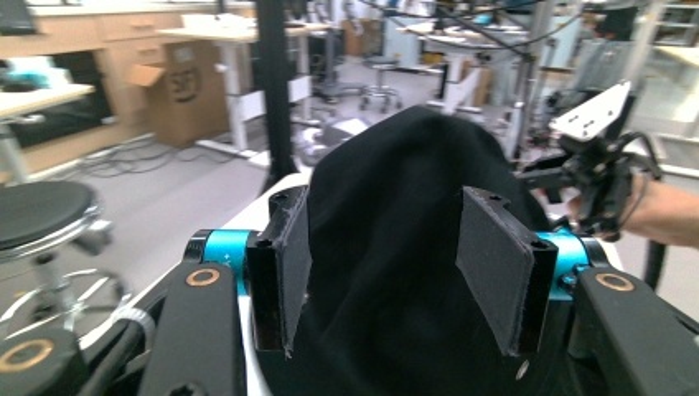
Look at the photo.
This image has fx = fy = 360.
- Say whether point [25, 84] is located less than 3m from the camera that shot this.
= Yes
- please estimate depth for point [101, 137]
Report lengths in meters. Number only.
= 2.32
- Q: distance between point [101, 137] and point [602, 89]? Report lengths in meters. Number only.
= 3.44
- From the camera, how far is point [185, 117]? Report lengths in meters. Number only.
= 2.36
